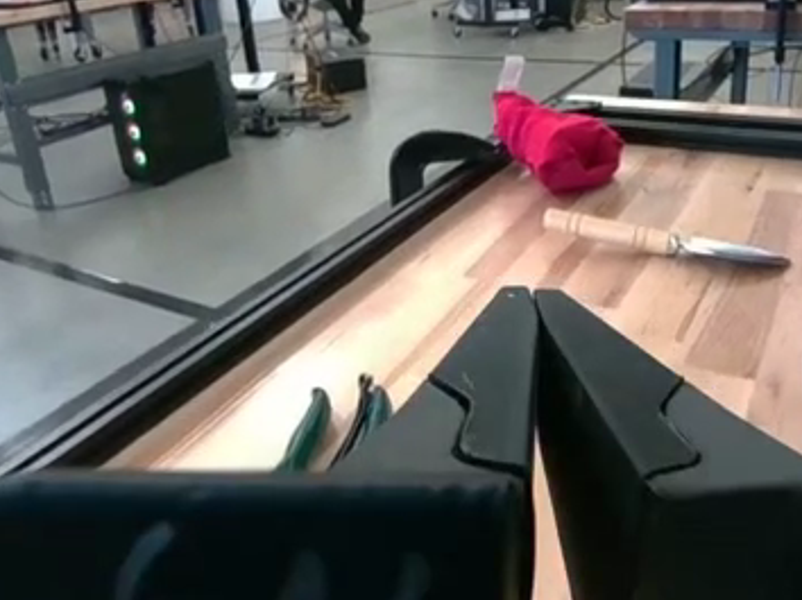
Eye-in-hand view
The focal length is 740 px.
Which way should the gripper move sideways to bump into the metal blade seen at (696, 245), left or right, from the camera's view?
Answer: right
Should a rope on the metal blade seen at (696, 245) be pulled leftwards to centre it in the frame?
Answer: yes
